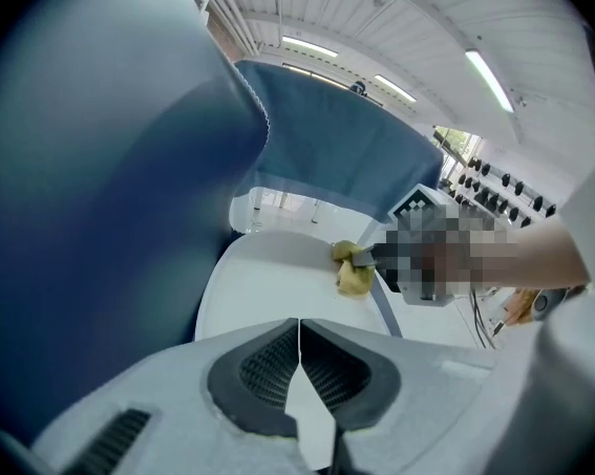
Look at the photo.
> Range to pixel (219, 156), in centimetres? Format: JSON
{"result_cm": 19.0}
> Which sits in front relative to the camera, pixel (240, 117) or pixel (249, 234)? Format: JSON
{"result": "pixel (240, 117)"}
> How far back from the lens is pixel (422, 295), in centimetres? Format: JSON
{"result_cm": 17.7}
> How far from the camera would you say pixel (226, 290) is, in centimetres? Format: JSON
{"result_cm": 22.0}
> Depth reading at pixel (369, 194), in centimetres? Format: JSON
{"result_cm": 45.0}
